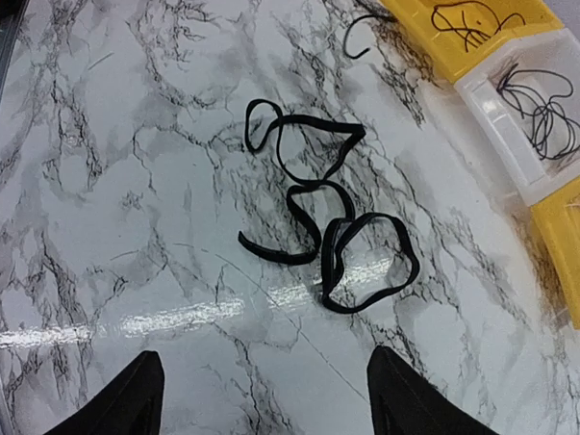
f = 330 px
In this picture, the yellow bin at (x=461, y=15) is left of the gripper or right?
right
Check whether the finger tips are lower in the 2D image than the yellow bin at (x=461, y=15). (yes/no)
yes
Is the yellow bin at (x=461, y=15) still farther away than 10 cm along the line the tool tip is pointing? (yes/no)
yes
